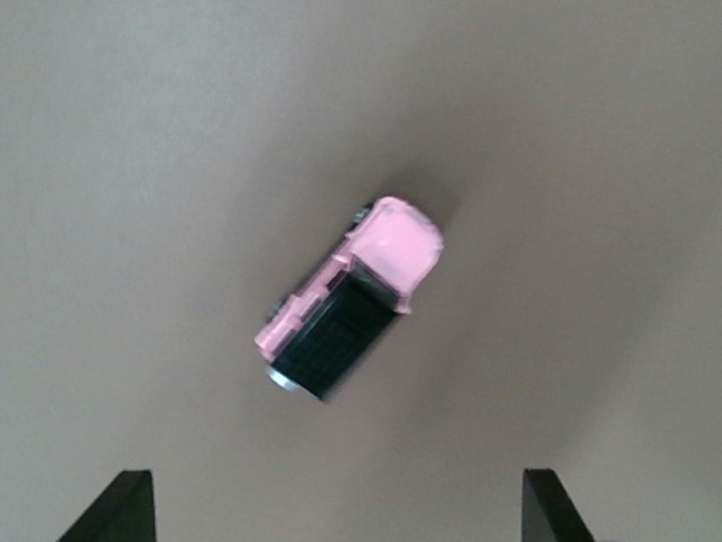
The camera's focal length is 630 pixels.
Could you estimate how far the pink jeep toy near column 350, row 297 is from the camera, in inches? roughly 13.9 in
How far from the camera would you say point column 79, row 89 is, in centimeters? roughly 34.7 cm
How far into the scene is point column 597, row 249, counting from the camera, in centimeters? roughly 42.0 cm
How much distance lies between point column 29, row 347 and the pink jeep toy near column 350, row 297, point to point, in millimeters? roughly 200 mm
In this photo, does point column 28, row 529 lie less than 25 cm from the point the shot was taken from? no
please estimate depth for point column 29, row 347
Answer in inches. roughly 15.2 in
